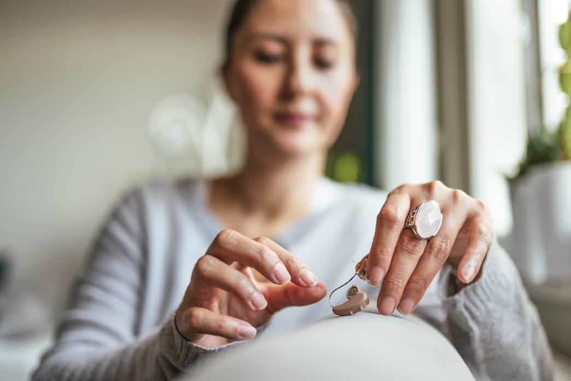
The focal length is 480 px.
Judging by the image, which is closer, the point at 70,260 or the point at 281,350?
the point at 281,350

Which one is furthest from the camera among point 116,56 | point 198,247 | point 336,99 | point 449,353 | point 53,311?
point 116,56

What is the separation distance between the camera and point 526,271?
65 cm

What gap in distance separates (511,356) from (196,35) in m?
2.48

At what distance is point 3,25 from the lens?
97.0 inches

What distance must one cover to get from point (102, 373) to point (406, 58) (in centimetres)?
138

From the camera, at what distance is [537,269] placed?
64 centimetres

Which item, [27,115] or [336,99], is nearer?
[336,99]

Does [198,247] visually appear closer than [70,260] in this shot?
Yes

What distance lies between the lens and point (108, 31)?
250 centimetres

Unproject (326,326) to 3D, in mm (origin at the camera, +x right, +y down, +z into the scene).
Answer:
(23, 77, 270)

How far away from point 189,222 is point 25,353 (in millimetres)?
1264

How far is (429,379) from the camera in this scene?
245 millimetres

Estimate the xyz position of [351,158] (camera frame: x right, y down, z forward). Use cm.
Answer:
(25, -12, 183)

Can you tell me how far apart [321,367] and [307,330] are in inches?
1.6

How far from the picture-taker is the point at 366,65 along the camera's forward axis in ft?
5.98

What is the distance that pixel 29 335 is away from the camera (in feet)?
6.09

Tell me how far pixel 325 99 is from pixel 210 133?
1.82m

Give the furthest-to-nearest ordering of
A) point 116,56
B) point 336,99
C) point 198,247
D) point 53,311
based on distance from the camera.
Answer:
1. point 116,56
2. point 53,311
3. point 336,99
4. point 198,247

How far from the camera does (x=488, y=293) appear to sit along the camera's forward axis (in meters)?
0.35

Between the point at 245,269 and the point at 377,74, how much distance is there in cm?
154

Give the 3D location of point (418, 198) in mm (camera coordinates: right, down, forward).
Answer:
(90, 6, 326)

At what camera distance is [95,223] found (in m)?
2.48
